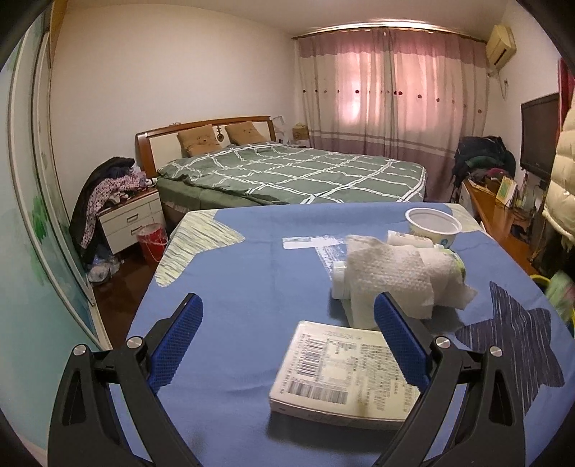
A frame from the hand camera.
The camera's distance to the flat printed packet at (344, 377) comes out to 4.9 in.
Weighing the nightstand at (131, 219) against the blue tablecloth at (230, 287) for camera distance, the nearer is the blue tablecloth.
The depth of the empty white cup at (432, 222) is 11.7 in.
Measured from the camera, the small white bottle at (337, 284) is 8.0 in away.
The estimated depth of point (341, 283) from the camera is 8.0 in.
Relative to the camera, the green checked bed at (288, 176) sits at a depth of 57.3 in.
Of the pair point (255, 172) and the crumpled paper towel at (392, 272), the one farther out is point (255, 172).
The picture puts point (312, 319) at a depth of 8.3 in.
